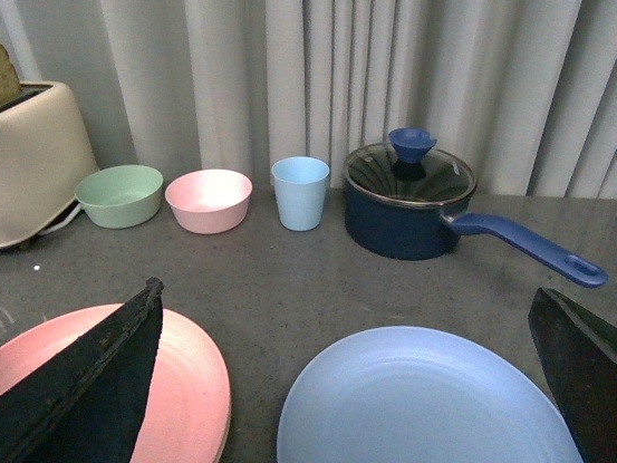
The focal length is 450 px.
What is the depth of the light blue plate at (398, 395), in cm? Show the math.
Actual span ≈ 21.2 cm
Edge pixels: (289, 394), (543, 394)
Span in pixels = 543 - 289 = 254 px
Distance = focal length × actual span / span in pixels = 450 × 21.2 / 254 = 37.6 cm
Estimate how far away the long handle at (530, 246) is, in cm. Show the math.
Actual span ≈ 16.1 cm
Edge pixels: (456, 215), (607, 278)
Span in pixels = √((607 - 456)² + (278 - 215)²) = 164 px
Distance = focal length × actual span / span in pixels = 450 × 16.1 / 164 = 44.2 cm
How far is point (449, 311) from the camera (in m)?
0.48
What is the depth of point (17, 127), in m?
0.54
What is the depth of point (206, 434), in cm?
33.6
